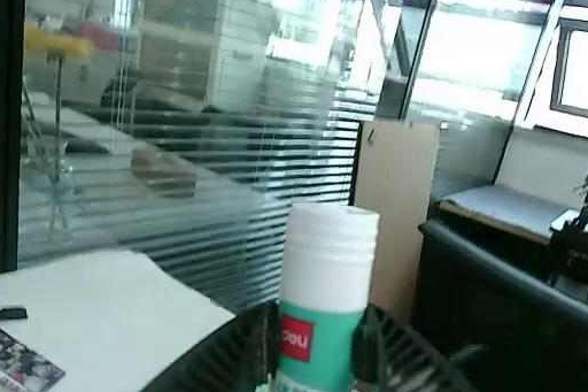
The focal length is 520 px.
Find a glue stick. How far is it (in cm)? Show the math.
Position in the image: (320, 336)
Edges: (279, 354), (351, 363)
Apparent size = √((351 − 279)² + (363 − 354)²) = 73 px
Real size ≈ 1.8 cm
Distance from the camera = focal length × real size ÷ apparent size = 520 × 1.8 ÷ 73 = 12.8 cm
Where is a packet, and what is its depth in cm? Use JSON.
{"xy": [9, 354], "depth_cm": 49.4}
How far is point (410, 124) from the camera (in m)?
1.23
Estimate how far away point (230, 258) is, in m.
1.03
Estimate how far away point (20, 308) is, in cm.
59.2
